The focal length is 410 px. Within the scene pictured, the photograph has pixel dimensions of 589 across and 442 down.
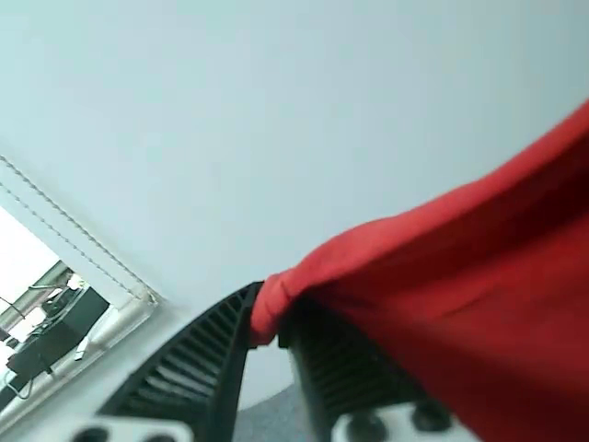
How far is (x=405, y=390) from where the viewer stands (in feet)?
0.279

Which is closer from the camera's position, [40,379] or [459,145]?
[459,145]

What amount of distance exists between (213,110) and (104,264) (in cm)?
27.3

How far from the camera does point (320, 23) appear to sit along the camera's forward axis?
0.465m

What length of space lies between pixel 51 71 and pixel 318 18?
1.043 feet

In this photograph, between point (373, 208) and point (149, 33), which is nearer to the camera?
point (149, 33)

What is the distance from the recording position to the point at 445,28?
464 millimetres

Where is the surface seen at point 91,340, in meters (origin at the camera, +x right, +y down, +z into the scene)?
(-0.311, 0.183, 0.644)

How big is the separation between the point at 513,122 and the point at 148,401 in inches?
21.02

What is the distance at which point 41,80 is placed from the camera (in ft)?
1.617

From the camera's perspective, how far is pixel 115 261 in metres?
0.590

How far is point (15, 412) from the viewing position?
722 millimetres

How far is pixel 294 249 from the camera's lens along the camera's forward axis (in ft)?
1.906

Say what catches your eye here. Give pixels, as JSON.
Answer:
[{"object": "red shirt", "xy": [442, 286]}]

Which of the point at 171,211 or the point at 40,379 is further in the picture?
the point at 40,379

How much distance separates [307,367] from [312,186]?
0.453 metres

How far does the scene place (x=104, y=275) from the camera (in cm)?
59.7

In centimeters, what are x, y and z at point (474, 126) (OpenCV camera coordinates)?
(22.0, -11.5, 50.6)
